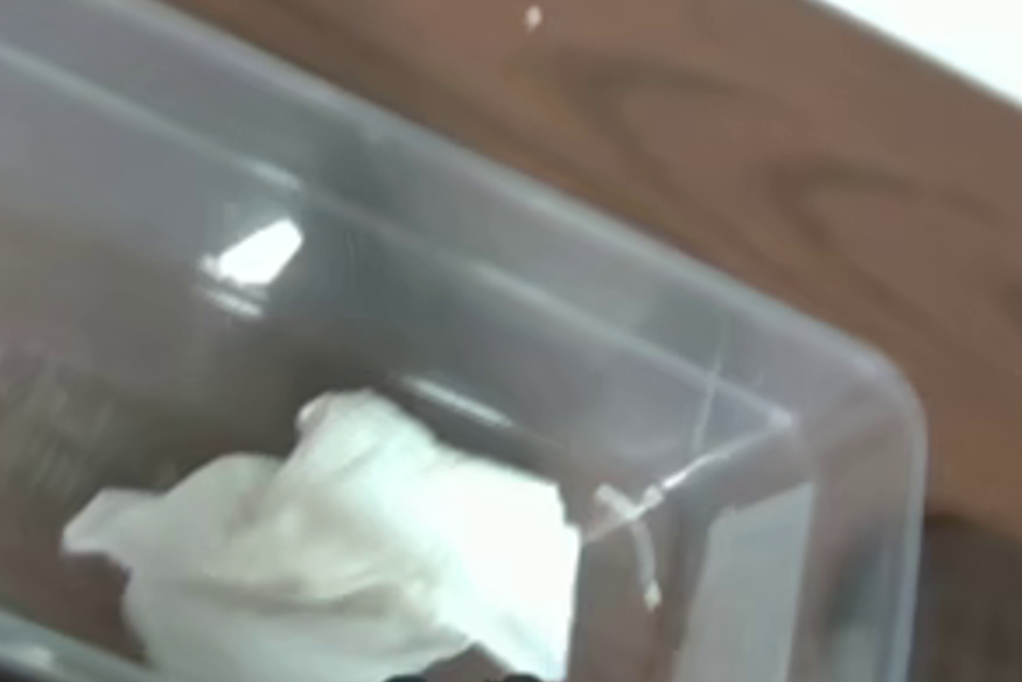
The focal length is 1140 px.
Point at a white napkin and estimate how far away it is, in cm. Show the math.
Location: (341, 561)
Opposite edges: (128, 589), (563, 518)
Size in the image = sqrt((563 - 128)**2 + (589 - 518)**2) = 441 px
Actual size ~ 11.5 cm
Distance = focal length * actual size / size in the image = 1140 * 11.5 / 441 = 29.7 cm
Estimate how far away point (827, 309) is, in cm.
40.3
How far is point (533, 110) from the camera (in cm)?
39.4
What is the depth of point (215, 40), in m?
0.252
